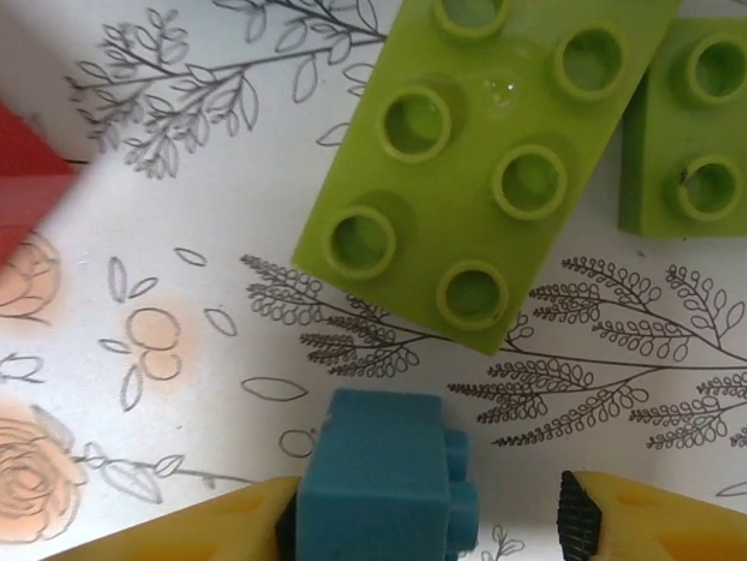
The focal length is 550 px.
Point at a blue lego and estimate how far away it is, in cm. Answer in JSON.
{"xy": [379, 502], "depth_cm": 6.9}
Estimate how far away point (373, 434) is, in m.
0.083
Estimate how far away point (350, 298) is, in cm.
9.4
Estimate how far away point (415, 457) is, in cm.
7.8
